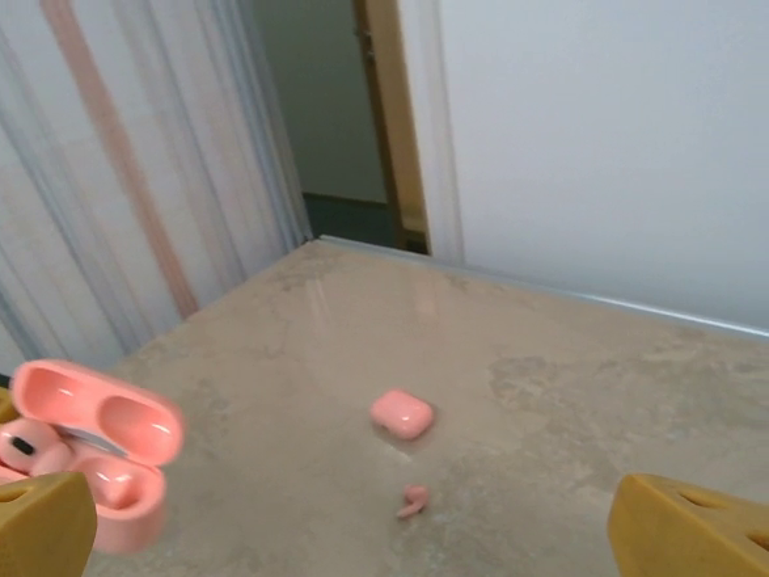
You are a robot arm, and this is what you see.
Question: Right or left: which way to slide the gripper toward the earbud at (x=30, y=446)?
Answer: left

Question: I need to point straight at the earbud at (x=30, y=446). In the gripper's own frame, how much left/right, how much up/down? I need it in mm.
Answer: left by 99 mm; down by 36 mm

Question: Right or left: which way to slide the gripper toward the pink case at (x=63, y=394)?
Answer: left

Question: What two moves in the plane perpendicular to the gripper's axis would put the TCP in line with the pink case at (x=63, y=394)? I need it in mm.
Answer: left by 96 mm; down by 29 mm

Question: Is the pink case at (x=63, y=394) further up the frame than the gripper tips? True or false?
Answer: true

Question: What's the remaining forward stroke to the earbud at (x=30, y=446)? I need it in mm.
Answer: ~53 mm

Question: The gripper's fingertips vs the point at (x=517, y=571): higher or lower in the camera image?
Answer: higher

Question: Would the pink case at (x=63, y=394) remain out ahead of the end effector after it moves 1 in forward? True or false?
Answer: true

